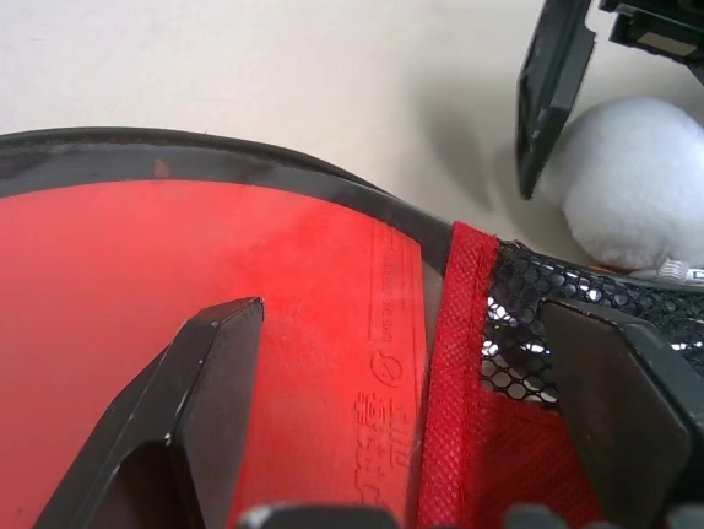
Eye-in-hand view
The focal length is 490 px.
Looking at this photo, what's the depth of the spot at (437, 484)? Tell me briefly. Roughly 0.092 m from the viewpoint.
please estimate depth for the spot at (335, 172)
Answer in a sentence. The spot at (335, 172) sits about 0.146 m away.
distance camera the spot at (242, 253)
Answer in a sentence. I'd say 0.127 m.
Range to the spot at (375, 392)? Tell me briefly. Roughly 0.104 m.
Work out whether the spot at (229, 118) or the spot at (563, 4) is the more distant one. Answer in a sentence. The spot at (229, 118) is further away.
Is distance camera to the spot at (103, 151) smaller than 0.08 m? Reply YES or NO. NO
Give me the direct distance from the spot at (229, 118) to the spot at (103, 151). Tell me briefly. Roughly 0.067 m.
